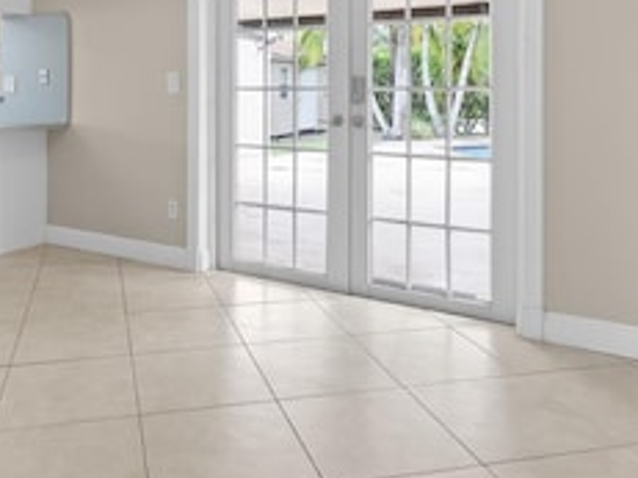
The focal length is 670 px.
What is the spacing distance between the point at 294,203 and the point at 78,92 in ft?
6.02

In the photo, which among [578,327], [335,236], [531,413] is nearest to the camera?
[531,413]

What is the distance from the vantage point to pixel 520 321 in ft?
11.3

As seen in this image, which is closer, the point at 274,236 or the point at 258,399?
the point at 258,399

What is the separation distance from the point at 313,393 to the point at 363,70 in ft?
6.03

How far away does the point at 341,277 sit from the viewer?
402cm

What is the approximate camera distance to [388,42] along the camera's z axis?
3.64m

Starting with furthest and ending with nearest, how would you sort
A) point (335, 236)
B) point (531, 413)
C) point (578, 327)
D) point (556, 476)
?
point (335, 236) → point (578, 327) → point (531, 413) → point (556, 476)

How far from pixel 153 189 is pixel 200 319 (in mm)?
1284

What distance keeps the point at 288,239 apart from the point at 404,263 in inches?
29.0

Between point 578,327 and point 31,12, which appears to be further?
point 31,12

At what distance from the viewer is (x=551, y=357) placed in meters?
3.22

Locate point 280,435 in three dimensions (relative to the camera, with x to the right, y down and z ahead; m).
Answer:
(-0.16, 0.63, 2.38)

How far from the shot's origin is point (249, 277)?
4.27 m

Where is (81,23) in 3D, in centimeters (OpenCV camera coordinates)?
(-173, -155, 442)

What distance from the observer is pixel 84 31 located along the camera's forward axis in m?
4.42

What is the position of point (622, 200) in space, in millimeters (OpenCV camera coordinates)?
(1268, -205, 3149)

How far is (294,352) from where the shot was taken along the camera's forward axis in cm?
311

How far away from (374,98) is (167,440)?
219cm

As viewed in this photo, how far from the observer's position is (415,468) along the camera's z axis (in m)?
2.26

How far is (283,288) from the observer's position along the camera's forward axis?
407cm

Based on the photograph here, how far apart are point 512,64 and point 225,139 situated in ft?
5.89

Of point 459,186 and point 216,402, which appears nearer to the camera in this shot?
point 216,402
